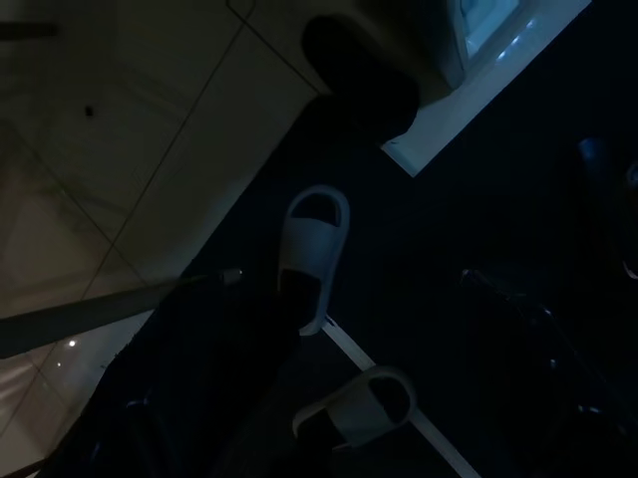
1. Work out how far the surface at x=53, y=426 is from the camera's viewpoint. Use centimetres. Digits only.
92.9
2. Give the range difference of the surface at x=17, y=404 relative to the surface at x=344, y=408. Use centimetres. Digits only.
32.0
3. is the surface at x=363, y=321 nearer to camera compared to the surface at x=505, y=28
No
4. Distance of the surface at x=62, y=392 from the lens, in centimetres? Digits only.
90.2
